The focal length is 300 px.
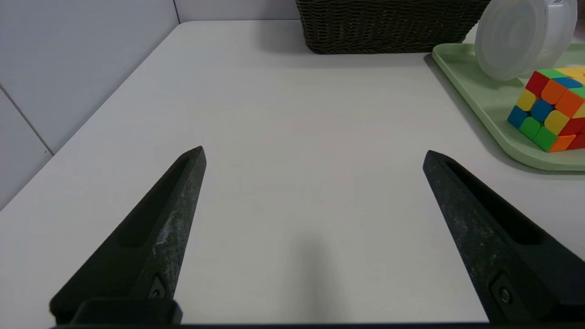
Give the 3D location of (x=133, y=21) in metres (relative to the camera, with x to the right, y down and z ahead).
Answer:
(-0.232, -0.213, 0.428)

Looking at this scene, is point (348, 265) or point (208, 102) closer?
point (348, 265)

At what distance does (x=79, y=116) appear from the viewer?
12.58 inches

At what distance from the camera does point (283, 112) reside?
1.082 ft

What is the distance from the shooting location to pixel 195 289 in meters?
0.183

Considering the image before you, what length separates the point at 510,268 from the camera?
73mm

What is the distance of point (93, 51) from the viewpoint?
34.1cm

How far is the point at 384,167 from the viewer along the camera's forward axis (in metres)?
0.262

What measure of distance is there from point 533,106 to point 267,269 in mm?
286

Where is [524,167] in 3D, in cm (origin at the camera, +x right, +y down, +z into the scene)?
(20.5, 0.0, 25.7)

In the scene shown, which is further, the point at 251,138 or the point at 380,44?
the point at 380,44

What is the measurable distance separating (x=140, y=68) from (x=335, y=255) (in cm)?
39.5

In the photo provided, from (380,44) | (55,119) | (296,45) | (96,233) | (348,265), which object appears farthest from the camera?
(296,45)

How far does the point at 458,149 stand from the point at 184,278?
26.0 centimetres

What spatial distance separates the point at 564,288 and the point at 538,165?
0.243 meters

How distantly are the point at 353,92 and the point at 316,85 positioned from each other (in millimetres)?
48

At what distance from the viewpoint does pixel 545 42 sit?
1.000 ft

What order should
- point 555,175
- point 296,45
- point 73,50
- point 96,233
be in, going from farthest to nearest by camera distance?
point 296,45
point 73,50
point 555,175
point 96,233

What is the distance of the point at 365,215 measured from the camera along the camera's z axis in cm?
22.3

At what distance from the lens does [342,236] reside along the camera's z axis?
21.0 centimetres

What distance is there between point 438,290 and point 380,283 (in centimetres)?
3.4

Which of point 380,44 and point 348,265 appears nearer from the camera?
point 348,265

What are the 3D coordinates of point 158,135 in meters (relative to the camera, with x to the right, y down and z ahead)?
(-0.138, -0.032, 0.304)
